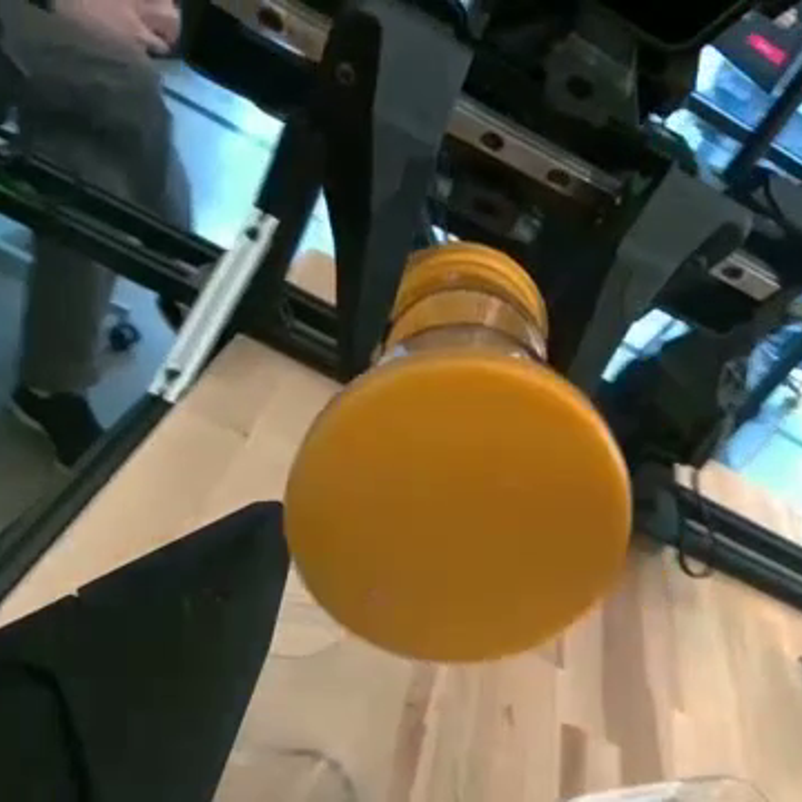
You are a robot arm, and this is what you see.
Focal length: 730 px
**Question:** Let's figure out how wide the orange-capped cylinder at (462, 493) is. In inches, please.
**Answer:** 1.6 in.

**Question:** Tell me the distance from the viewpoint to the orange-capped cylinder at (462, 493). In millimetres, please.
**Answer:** 85 mm.

